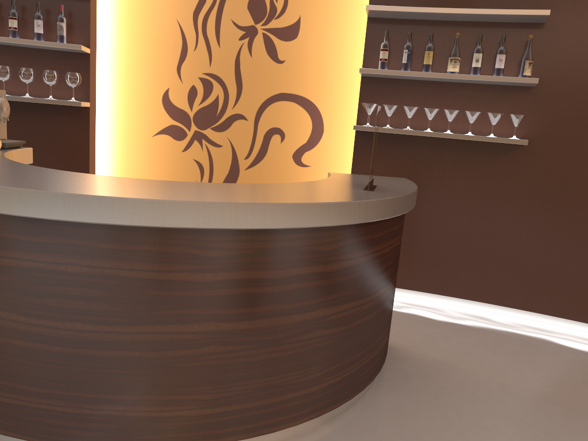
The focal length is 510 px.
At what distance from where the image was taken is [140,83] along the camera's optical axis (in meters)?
4.91

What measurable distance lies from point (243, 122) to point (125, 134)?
3.87 feet

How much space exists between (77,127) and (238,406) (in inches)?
120

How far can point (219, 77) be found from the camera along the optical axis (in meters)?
4.86

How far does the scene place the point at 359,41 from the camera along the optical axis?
186 inches

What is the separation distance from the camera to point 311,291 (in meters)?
2.14

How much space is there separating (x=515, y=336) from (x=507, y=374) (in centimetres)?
70

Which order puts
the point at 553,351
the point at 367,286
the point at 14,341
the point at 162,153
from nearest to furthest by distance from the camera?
the point at 14,341, the point at 367,286, the point at 553,351, the point at 162,153

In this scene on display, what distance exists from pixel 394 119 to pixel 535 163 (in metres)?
1.10

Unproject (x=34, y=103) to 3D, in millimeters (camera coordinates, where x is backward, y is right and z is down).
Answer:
(-4127, -2101, -947)

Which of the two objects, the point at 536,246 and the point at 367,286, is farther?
the point at 536,246

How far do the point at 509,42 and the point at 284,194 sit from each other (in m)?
2.58

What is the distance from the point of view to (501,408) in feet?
8.89

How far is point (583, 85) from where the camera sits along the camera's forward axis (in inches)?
142

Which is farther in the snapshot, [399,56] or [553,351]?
[399,56]

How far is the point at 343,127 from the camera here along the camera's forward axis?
16.0ft

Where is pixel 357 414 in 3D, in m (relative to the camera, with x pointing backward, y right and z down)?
(-2.54, 0.32, 0.97)

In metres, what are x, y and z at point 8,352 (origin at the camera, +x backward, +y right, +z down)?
(-1.95, -1.09, 0.51)

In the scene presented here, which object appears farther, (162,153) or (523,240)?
(162,153)

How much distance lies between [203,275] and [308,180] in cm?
318

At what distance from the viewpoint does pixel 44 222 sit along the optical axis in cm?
182

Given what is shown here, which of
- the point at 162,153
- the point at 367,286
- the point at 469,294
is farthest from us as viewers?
the point at 162,153

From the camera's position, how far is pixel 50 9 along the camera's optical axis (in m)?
4.01
